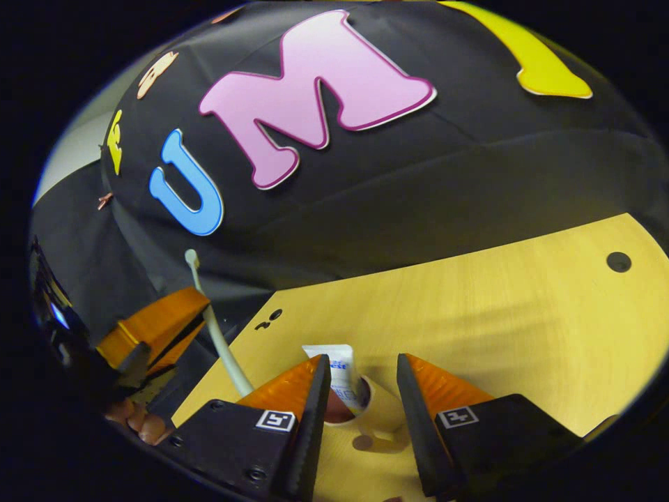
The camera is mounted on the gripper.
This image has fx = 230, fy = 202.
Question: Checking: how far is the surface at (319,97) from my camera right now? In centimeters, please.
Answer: 26.5 cm

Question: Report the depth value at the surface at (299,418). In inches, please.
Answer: 2.8 in

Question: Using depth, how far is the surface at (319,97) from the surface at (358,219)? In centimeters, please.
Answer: 25.8 cm

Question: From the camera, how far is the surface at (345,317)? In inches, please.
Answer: 18.3 in

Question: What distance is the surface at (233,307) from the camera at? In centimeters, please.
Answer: 87.4 cm

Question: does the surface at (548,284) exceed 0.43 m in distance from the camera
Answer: no

